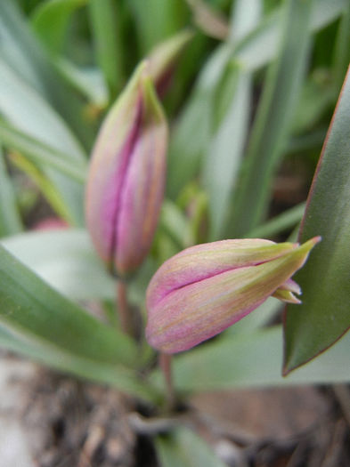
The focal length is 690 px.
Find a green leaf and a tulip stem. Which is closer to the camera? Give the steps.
Green leaf: pixel (227, 151), depth ≈ 16.6 cm
Tulip stem: pixel (167, 379), depth ≈ 14.3 cm
Comparison: 14.3 < 16.6
Closer to the camera: tulip stem
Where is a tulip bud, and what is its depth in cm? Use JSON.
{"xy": [128, 176], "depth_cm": 12.4}
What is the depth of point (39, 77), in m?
0.166
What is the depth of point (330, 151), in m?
0.104
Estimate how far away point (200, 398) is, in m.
0.171
